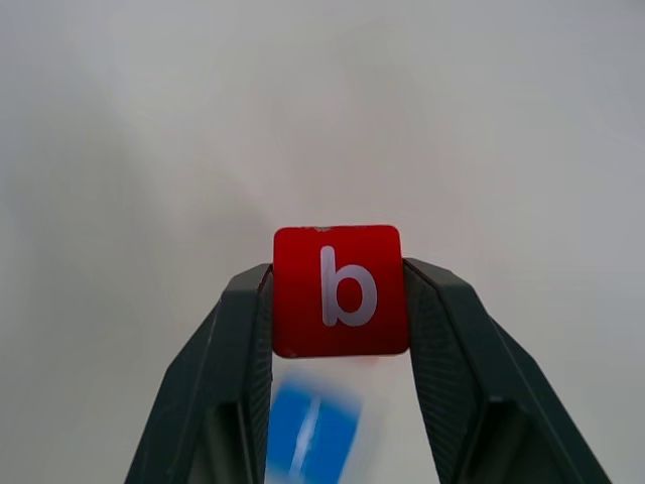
Q1. Need the farther of pixel <398, 273> and pixel <185, 218> from the camera.
A1. Pixel <185, 218>.

Q2. Depth reading at pixel <327, 352>? Roughly is fine. Spell it out.
A2. Eighty-nine millimetres.

Q3. What is the depth value of pixel <184, 193>? Roughly is fine. Spell it out.
A3. One hundred ninety-three millimetres.

Q4. does pixel <317, 432> exceed 300 millimetres in distance from the camera
Yes or no?
A4. No.

